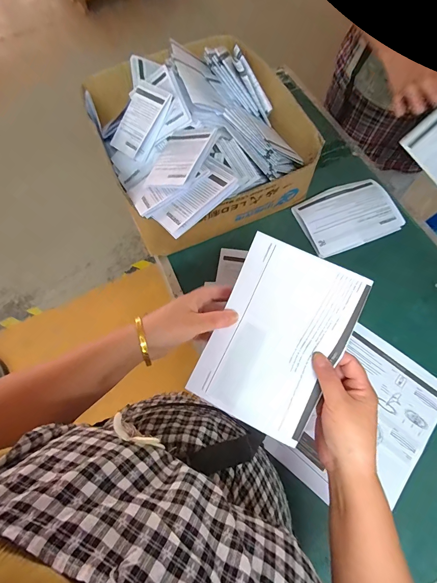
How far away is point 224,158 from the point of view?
584 millimetres

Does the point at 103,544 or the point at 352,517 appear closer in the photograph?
the point at 103,544

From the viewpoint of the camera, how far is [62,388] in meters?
0.311

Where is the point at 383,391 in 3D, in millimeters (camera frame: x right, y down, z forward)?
(307, 185, 547)

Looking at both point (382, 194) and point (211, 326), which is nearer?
point (211, 326)

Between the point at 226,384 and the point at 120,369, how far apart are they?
0.126m

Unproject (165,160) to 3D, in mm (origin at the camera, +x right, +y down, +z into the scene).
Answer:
(-105, -260, 586)

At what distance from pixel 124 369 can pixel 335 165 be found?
0.742 metres

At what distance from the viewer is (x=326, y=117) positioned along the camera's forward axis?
2.711 feet

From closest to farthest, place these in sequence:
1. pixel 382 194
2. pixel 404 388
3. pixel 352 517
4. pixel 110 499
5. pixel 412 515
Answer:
pixel 110 499 < pixel 352 517 < pixel 412 515 < pixel 404 388 < pixel 382 194

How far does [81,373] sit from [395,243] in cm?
67.3

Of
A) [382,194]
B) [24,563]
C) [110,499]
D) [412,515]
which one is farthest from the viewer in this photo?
[382,194]

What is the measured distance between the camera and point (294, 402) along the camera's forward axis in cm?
33.8

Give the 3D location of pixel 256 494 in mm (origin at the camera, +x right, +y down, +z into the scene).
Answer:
(39, 208, 302)

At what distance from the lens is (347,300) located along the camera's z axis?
12.77 inches

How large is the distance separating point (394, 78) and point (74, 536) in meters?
0.789

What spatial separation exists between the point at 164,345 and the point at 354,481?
0.239 metres

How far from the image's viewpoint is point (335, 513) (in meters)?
0.298

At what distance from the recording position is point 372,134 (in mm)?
835

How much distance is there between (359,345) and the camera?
1.909 ft

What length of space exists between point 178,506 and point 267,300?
223mm

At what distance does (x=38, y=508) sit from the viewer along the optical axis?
0.164 m

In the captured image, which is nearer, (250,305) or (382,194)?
(250,305)
